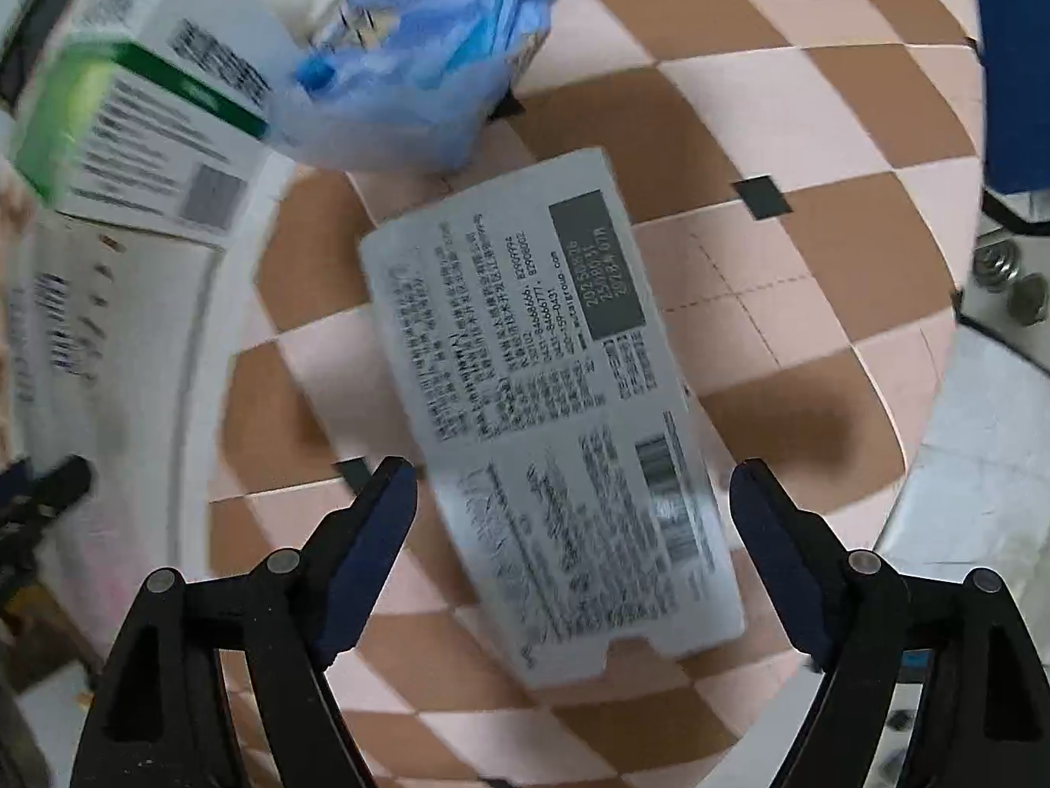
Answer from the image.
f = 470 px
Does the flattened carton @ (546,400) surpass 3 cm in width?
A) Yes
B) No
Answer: A
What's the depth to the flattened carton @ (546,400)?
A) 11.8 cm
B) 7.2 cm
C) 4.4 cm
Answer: A
